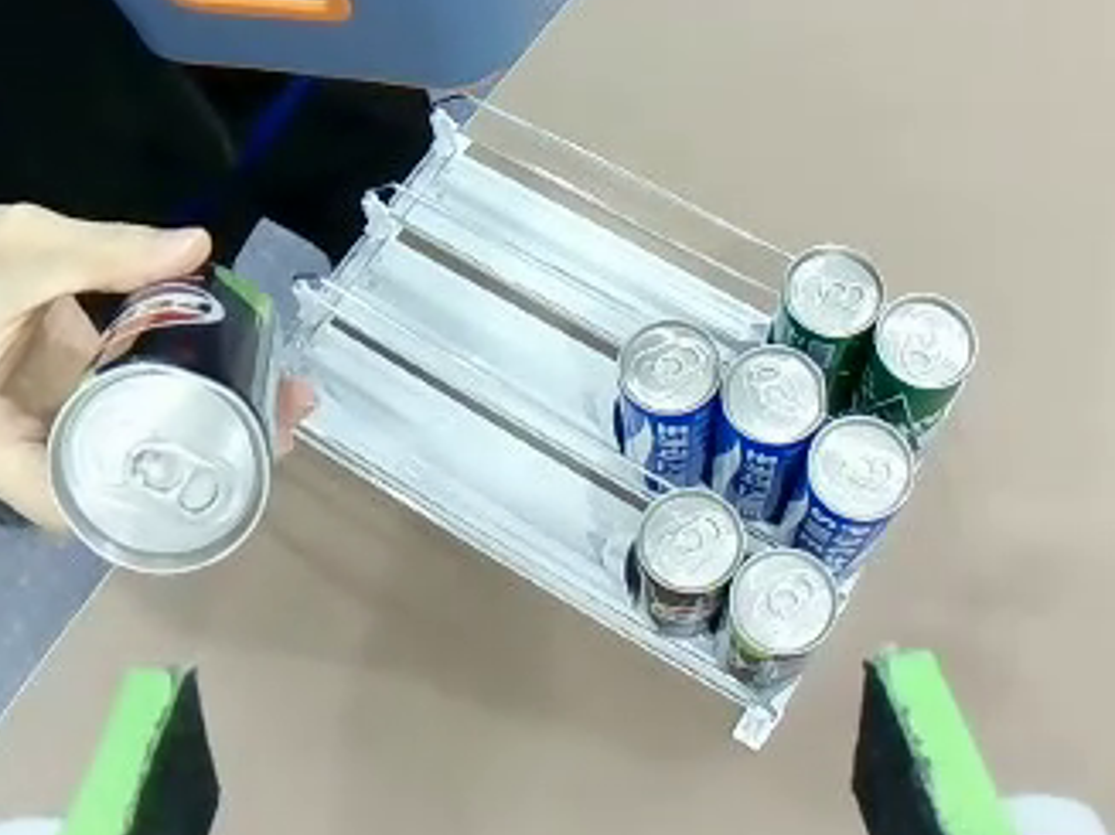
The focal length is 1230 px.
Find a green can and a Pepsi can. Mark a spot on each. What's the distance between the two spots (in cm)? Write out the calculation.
Green can: at (922, 359), depth ≈ 58.0 cm
Pepsi can: at (779, 386), depth ≈ 58.1 cm
Difference in the image plane ≈ 7.3 cm
Depth difference = 58.1 - 58.0 = 0.1 cm
Total distance = sqrt(difference in the image plane^2 + depth difference^2) = sqrt(7.3^2 + 0.1^2) = 7.3 cm
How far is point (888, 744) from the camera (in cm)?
13.0
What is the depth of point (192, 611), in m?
0.696
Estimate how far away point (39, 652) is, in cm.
159.3
